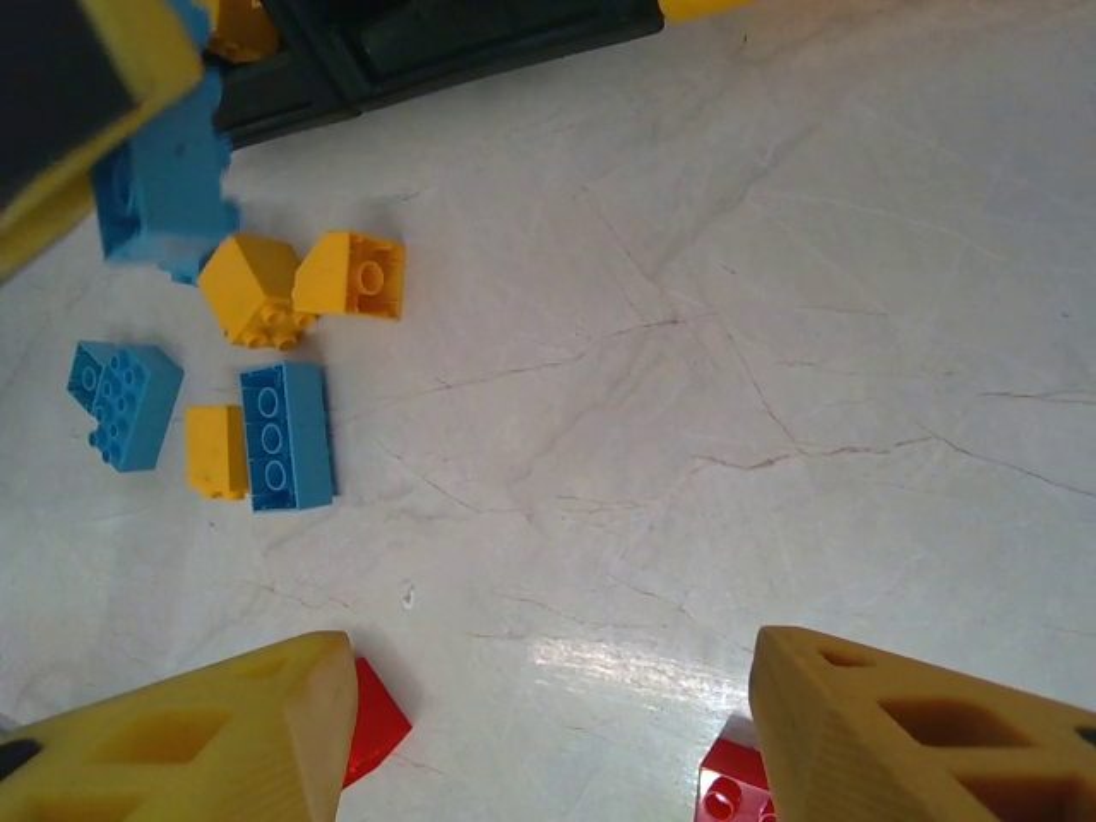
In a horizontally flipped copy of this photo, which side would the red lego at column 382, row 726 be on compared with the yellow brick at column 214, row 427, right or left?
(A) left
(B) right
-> A
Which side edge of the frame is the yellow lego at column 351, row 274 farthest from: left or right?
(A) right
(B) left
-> A
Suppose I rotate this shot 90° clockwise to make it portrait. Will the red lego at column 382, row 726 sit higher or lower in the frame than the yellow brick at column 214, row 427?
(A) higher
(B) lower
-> B
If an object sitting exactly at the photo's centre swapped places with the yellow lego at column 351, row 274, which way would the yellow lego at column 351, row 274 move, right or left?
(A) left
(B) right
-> B
